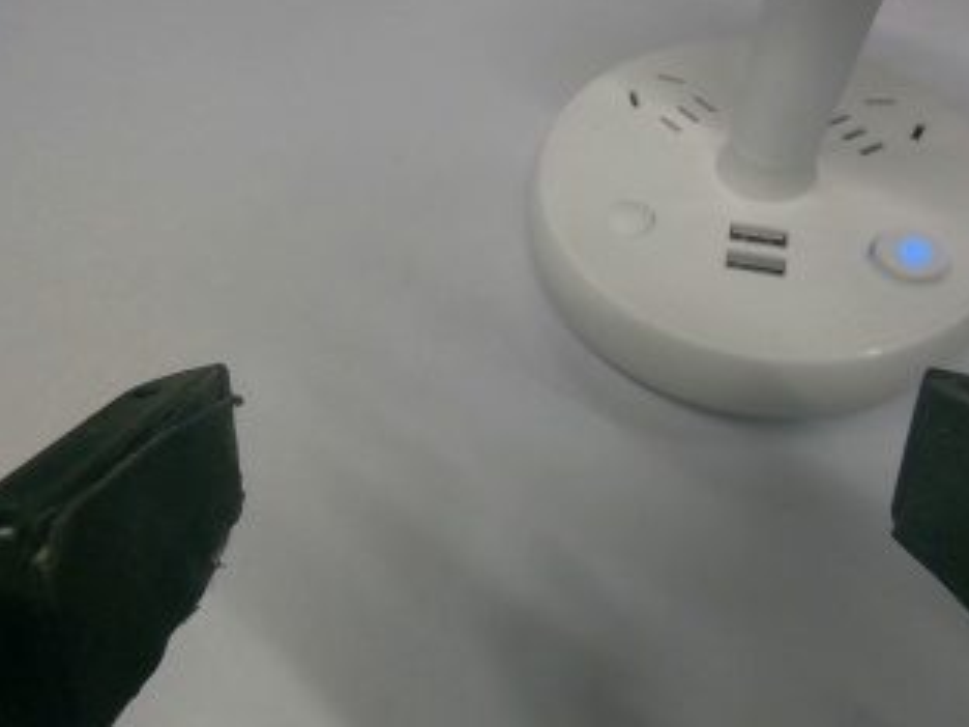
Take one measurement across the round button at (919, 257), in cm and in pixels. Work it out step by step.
Real size ≈ 1.6 cm
Endpoints: (873, 252), (950, 262)
Size in the image = sqrt((950 - 873)^2 + (262 - 252)^2) = 78 px
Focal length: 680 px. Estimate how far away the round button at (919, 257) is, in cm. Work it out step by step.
Distance = focal length * real size / size in the image = 680 * 1.6 / 78 = 13.9 cm
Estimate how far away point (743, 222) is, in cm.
16.0
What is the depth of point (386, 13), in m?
0.272
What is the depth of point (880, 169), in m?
0.166
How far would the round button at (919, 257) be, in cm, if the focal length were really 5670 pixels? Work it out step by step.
Distance = focal length * real size / size in the image = 5670 * 1.6 / 78 = 116.3 cm
